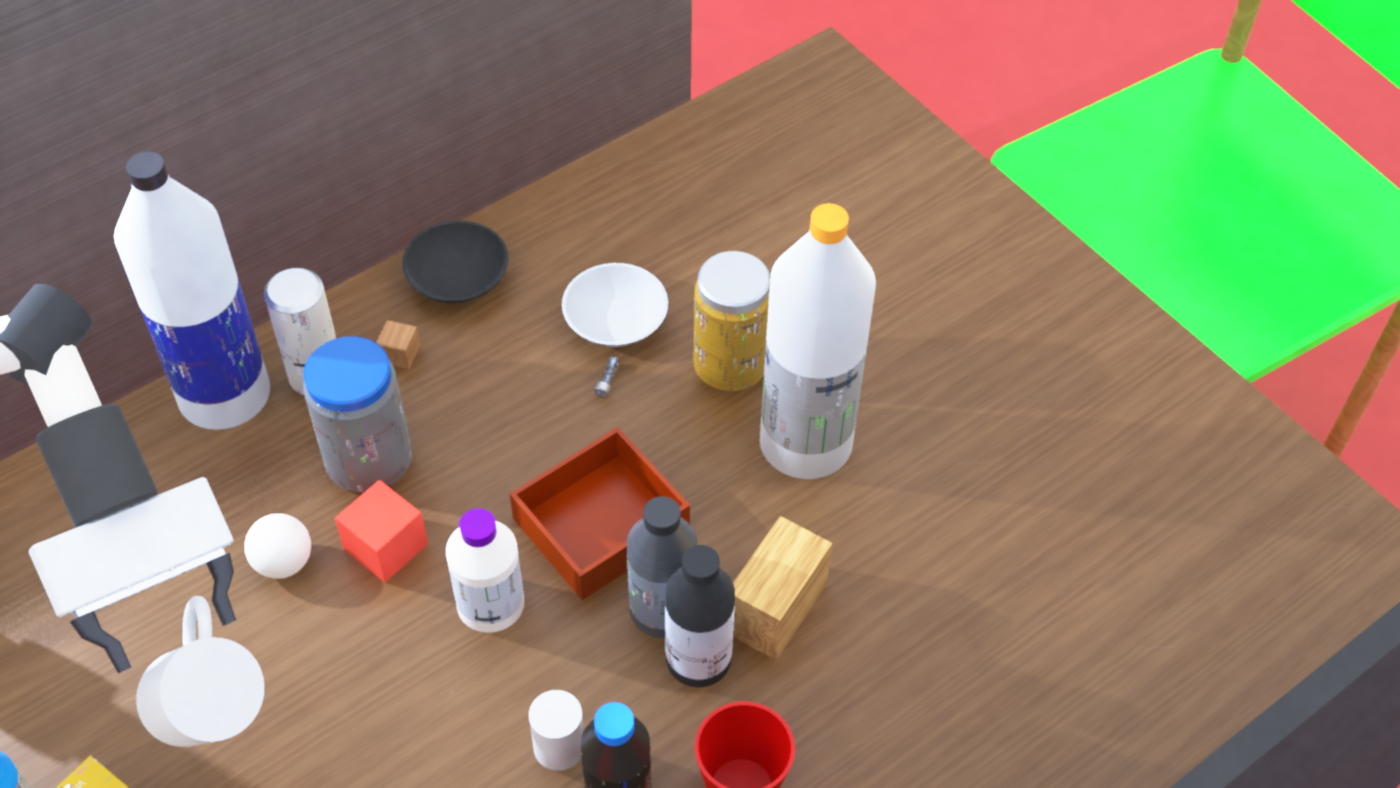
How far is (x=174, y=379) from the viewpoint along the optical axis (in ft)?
5.24

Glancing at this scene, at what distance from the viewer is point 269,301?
61.85 inches

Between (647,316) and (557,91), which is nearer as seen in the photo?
(647,316)

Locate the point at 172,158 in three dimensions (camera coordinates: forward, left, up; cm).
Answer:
(188.5, 57.0, 25.4)

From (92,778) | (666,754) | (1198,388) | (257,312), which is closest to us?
(92,778)

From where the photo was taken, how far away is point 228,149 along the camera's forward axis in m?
1.93

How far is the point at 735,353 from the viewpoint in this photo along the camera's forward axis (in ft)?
5.34

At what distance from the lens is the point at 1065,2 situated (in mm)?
3065

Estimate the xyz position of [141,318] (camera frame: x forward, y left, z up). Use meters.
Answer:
(2.016, 0.646, 0.087)

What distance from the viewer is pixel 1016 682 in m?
1.50

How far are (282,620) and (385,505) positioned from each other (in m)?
0.13

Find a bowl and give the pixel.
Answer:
(455,261)

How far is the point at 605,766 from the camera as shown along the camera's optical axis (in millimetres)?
1343

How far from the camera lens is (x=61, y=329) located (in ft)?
4.30

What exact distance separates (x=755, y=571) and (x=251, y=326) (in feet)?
1.71

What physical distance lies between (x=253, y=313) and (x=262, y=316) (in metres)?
0.02

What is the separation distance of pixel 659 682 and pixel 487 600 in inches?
6.43

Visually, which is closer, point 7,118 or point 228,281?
point 228,281
